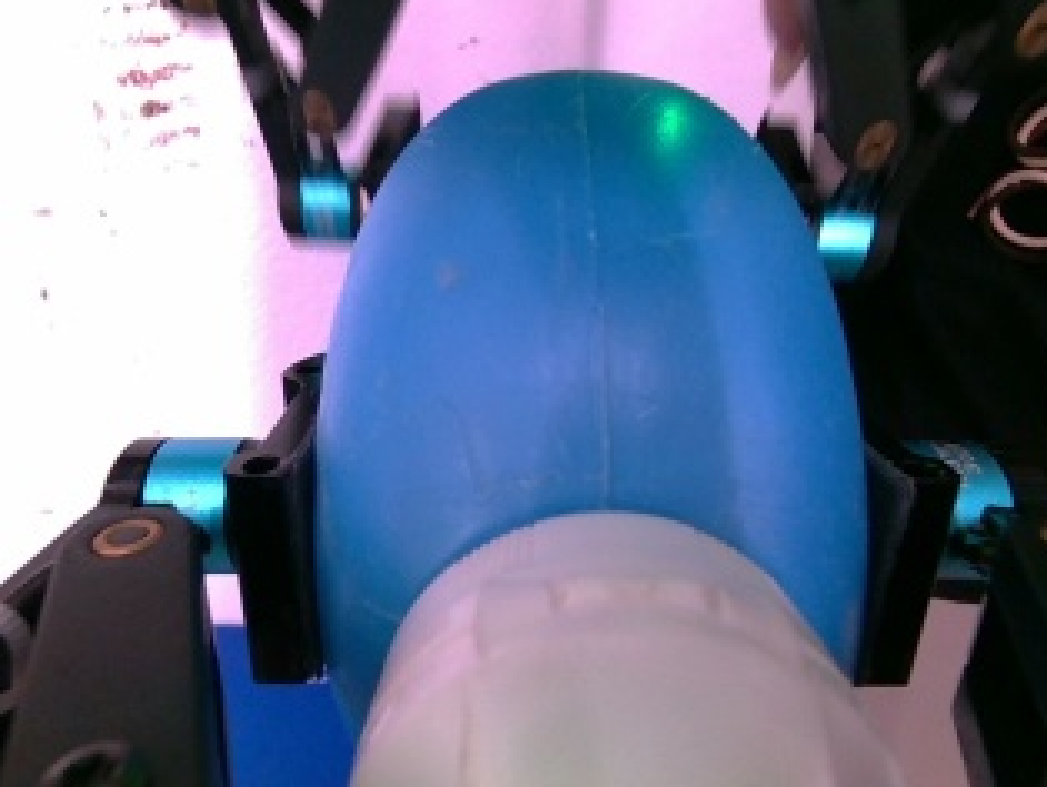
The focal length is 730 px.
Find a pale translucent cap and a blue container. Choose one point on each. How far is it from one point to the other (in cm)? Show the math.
Pale translucent cap: pixel (608, 661), depth ~ 5.2 cm
Blue container: pixel (588, 351), depth ~ 7.4 cm
Difference in the image plane ~ 2.3 cm
Depth difference = 7.4 - 5.2 = 2.2 cm
Distance = sqrt(difference in the image plane**2 + depth difference**2) = sqrt(2.3**2 + 2.2**2) = 3.2 cm
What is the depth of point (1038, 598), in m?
0.065
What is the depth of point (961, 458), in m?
0.087
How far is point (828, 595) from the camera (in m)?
0.076
